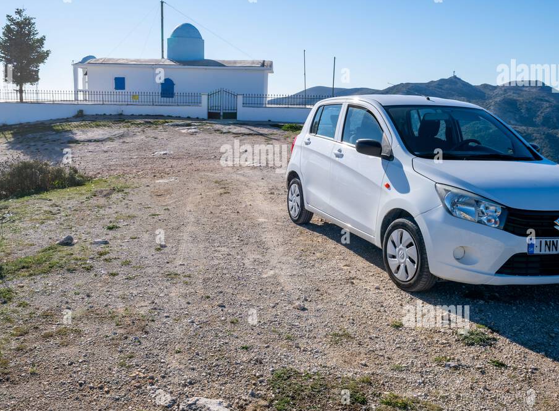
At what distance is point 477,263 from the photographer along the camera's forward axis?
176 inches

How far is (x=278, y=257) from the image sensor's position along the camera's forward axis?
639 cm

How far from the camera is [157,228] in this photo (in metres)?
7.71

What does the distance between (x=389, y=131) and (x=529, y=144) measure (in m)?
1.68

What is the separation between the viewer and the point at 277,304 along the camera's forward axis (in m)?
4.93

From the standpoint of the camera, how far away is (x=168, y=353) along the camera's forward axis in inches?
154

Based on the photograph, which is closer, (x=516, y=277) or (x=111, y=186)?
(x=516, y=277)

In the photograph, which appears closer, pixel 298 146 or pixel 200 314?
pixel 200 314

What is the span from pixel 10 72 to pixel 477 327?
3781 centimetres

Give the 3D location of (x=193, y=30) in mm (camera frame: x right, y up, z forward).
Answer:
(-6965, 14232, 38742)

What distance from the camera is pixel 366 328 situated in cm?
446

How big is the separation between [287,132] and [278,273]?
18961 millimetres

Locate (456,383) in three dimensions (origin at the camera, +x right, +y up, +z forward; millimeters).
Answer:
(1246, -1257, 3587)

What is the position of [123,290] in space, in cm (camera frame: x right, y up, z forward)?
(-168, -91, 520)

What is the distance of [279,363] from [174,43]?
38.1 metres

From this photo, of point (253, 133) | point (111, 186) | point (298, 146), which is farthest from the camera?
point (253, 133)

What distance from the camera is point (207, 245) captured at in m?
6.86

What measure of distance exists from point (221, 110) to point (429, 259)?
91.1 ft

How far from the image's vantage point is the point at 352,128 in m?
6.45

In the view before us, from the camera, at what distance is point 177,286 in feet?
17.5

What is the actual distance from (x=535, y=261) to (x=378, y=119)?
7.83 feet

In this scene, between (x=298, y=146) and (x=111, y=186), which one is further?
(x=111, y=186)

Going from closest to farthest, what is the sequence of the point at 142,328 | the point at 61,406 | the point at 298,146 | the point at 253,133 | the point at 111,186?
1. the point at 61,406
2. the point at 142,328
3. the point at 298,146
4. the point at 111,186
5. the point at 253,133
